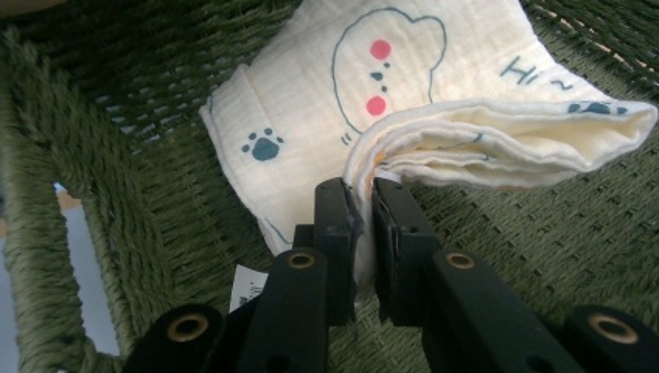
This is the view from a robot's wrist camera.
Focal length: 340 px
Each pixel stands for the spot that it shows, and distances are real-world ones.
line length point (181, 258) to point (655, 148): 33 centimeters
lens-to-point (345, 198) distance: 10 centimeters
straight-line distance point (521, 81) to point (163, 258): 21 centimeters
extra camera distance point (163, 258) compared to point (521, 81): 8 centimeters
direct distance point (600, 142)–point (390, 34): 10 centimeters
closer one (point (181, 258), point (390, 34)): Point (390, 34)
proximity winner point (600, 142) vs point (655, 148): Point (600, 142)
